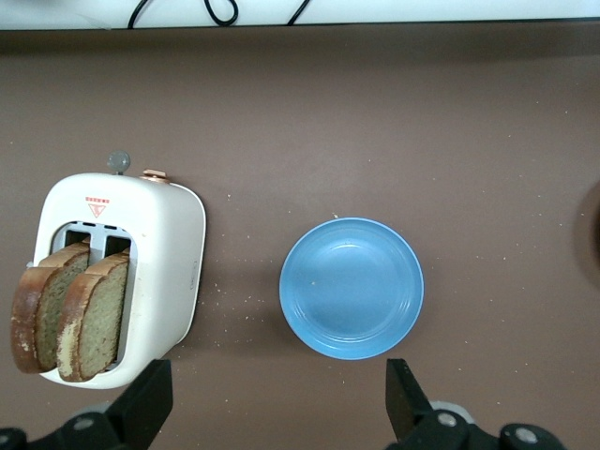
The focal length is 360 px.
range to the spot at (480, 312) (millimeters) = 527
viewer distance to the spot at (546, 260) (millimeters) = 523
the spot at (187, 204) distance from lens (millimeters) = 448
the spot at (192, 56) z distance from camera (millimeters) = 512
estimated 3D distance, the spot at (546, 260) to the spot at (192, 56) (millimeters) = 586
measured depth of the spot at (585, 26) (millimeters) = 509
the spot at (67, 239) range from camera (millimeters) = 370
